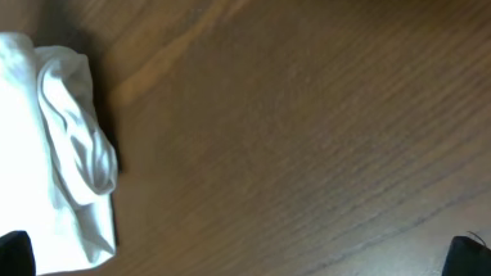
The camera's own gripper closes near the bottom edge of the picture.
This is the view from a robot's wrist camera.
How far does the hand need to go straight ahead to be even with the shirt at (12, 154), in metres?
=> 0.164 metres
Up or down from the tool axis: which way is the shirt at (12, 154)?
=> down
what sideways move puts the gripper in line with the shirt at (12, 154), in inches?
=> left: 5.9 inches
